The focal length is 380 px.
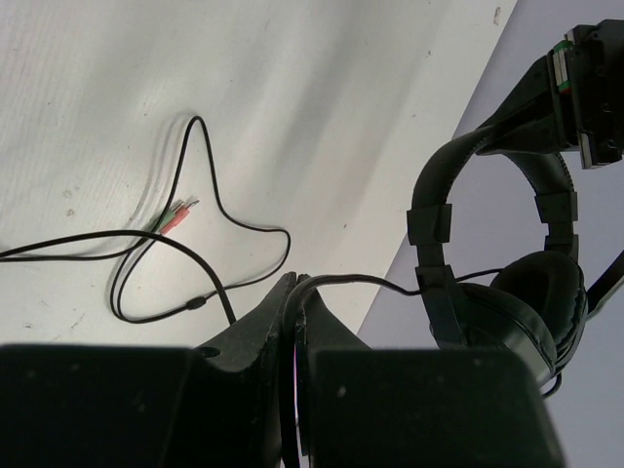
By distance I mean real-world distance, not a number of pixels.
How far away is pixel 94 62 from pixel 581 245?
0.688 meters

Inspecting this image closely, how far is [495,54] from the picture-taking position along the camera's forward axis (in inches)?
28.38

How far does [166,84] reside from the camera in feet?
1.012

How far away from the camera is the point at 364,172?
566 millimetres

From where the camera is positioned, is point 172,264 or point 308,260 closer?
point 172,264

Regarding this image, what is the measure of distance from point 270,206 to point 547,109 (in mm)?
298

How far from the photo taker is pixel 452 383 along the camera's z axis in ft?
0.111

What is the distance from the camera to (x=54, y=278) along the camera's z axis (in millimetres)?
305

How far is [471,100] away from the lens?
73.4 centimetres

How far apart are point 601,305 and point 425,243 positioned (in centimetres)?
16.3

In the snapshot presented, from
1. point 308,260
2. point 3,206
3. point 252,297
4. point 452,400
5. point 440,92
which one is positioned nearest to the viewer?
point 452,400

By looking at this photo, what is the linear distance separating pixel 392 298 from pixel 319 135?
0.419 metres

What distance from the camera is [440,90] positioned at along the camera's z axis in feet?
2.073

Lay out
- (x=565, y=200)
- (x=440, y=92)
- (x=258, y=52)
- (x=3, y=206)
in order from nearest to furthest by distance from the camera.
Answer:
(x=3, y=206)
(x=565, y=200)
(x=258, y=52)
(x=440, y=92)

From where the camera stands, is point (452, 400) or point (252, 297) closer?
point (452, 400)

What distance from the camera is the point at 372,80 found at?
0.495 m

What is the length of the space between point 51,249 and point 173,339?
0.574 ft

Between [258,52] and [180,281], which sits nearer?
[258,52]

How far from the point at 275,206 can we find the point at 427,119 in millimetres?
339

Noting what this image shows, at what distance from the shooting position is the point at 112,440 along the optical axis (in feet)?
0.098

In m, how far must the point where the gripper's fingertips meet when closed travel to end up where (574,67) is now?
0.199

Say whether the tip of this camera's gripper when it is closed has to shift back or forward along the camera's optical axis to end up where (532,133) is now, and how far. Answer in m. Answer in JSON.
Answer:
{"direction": "forward", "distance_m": 0.091}

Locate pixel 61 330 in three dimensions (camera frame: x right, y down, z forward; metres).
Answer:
(-0.217, 0.078, 0.327)

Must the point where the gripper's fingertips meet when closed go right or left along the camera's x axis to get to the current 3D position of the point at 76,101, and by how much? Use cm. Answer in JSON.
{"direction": "left", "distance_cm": 16.1}

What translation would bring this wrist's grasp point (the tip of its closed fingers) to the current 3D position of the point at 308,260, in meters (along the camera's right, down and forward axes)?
(0.001, 0.014, 0.406)

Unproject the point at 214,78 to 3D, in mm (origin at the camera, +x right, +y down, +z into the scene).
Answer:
(-86, -143, 337)

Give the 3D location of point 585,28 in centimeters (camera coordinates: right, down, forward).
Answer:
(15.2, -11.8, 21.1)
